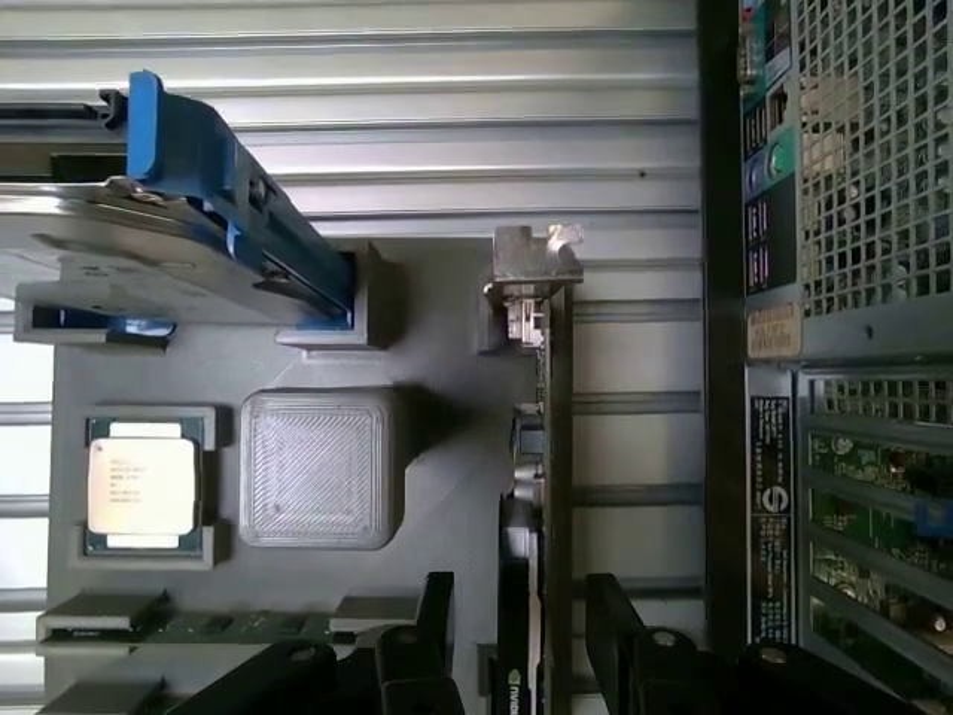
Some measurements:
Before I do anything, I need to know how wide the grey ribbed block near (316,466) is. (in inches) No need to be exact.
1 in
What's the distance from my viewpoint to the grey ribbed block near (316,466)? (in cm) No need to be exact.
10 cm
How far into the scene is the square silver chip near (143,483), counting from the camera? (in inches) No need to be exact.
9 in
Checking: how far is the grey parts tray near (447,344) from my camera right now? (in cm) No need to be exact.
25 cm
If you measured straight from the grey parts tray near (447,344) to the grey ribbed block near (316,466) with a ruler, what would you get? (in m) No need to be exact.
0.15 m
